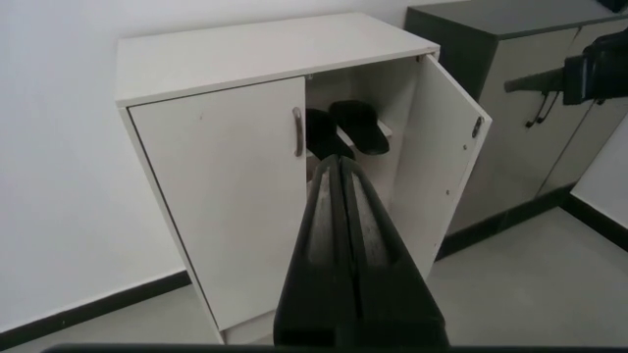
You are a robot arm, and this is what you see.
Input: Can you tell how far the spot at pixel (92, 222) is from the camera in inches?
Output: 35.2 inches.
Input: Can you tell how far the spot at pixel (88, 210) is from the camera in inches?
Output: 34.0 inches.
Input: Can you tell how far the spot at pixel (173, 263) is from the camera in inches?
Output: 43.9 inches.
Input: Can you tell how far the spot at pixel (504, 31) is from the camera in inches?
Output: 29.0 inches.
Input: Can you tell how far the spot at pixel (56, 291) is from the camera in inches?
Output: 39.0 inches.
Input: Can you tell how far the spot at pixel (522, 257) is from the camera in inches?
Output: 52.3 inches.
